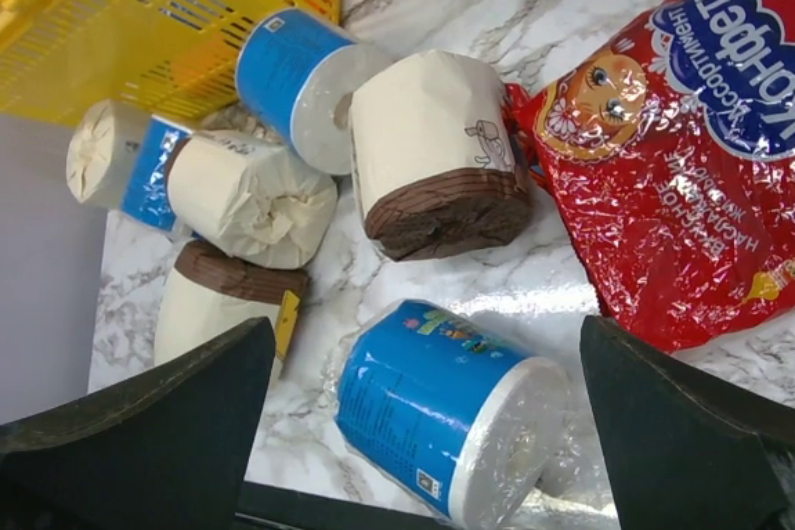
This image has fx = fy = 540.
Is the yellow basket at (133, 14) on the left or right of the gripper as seen in the photo?
Answer: left
Still short of the roll at (302, 67) after the jaws advance 0.17 m straight ahead? Reply YES or NO.
Answer: YES
lateral offset of the roll at (302, 67) from the gripper fingers in m?
Answer: left 0.102
